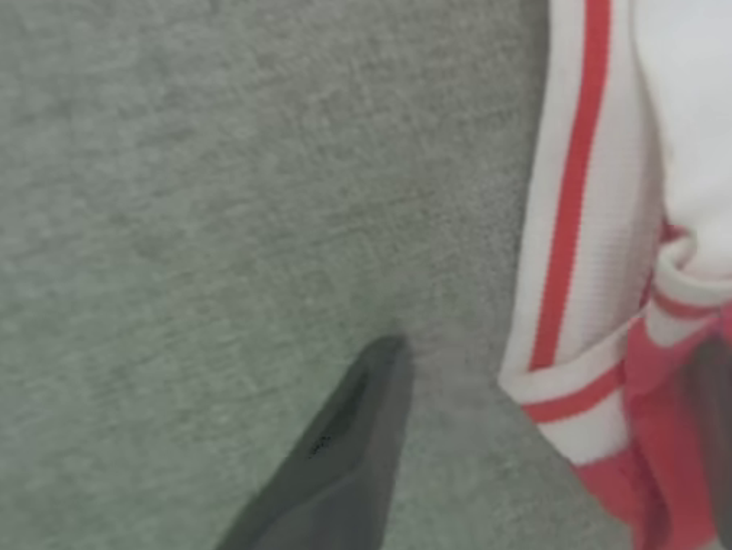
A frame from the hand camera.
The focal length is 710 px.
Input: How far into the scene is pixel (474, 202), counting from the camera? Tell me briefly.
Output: It's about 0.105 meters away.
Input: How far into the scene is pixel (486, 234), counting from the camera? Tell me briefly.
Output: It's about 0.106 meters away.
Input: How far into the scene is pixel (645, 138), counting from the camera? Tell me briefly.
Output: It's about 0.098 meters away.
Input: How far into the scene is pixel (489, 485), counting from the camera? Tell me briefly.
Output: It's about 0.111 meters away.
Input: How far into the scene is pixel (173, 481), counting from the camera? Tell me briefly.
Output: It's about 0.114 meters away.
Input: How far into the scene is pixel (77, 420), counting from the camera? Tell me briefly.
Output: It's about 0.114 meters away.
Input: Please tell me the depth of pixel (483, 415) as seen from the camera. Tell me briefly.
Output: About 0.109 meters.
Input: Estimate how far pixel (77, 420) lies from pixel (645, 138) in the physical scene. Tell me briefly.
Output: roughly 0.091 meters
